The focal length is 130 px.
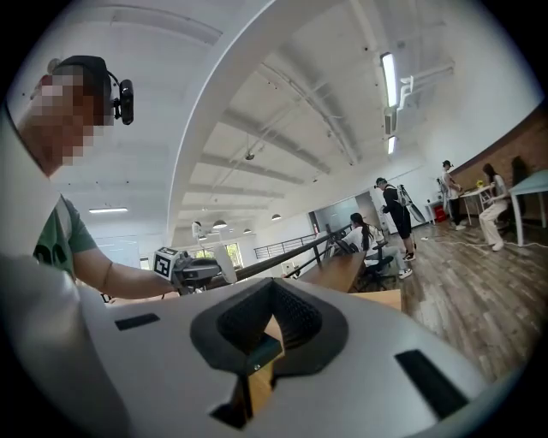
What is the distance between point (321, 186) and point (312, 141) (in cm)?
315.1

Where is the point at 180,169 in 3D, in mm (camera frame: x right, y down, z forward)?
(-1042, -511, 1189)

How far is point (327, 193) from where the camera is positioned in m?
6.103

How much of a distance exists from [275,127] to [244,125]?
73.7 cm

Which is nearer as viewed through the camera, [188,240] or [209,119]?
[209,119]

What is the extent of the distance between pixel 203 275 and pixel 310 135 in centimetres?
391.7

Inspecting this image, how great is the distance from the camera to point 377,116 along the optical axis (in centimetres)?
236.5

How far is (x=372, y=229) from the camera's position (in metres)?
1.719

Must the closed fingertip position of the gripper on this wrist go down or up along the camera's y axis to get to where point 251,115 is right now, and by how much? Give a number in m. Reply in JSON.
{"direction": "up", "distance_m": 2.129}

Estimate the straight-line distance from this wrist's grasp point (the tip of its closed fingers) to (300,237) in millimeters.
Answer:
6833

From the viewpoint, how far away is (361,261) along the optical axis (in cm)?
110.0

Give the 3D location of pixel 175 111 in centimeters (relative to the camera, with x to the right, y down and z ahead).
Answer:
(-179.6, -190.2, 159.8)

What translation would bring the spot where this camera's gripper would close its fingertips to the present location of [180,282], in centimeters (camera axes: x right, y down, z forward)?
(-24.8, 12.7, 17.2)

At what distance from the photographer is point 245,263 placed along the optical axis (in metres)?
6.971

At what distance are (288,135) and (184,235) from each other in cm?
677.4

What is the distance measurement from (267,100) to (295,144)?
1.700 m

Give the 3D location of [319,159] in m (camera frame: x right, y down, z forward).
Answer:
(1.735, -2.185, 4.589)

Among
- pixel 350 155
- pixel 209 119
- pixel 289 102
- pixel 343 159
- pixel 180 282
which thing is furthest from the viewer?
pixel 343 159

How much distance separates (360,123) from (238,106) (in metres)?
3.132

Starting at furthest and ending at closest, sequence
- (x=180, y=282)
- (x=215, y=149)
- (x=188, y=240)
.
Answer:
(x=188, y=240) > (x=215, y=149) > (x=180, y=282)

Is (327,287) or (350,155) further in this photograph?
(350,155)

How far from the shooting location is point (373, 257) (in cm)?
157.8

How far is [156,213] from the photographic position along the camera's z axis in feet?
12.495

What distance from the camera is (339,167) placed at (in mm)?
5464

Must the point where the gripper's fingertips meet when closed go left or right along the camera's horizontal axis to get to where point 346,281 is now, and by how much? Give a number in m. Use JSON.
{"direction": "right", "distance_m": 0.538}

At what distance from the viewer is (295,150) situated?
3.713 m

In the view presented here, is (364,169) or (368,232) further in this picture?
(364,169)
